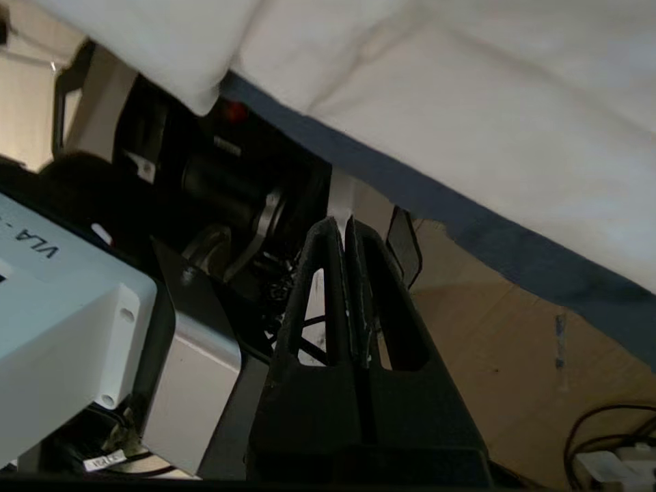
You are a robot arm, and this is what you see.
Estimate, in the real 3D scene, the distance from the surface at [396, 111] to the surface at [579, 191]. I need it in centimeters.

7.2 centimeters

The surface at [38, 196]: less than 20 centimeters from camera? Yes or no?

no

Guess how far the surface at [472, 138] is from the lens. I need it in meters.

0.168 meters

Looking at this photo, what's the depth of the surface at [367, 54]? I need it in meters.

0.168 meters

